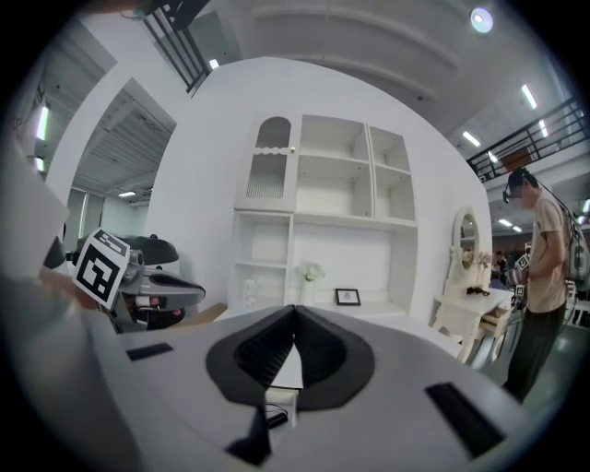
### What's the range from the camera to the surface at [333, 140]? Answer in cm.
about 86.1 centimeters

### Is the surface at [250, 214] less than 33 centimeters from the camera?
no

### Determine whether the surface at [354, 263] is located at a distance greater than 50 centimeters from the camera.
yes

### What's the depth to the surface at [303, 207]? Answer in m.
about 0.875 meters

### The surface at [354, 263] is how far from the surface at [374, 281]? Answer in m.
about 0.201 meters

